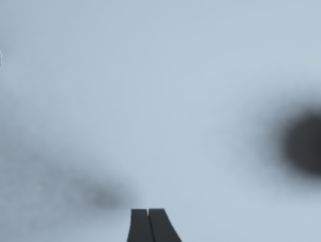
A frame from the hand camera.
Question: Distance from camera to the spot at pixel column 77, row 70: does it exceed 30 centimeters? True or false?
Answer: False

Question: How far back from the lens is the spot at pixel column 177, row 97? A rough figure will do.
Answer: About 16 centimeters.

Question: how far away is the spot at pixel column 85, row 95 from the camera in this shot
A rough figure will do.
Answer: About 15 centimeters.

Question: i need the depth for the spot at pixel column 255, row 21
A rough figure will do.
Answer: It's 15 centimeters away.

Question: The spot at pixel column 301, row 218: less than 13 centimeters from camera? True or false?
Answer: False

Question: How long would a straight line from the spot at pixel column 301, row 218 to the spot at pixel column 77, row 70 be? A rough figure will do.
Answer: Roughly 13 centimeters.

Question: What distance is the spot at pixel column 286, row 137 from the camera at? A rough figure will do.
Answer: That's 16 centimeters.

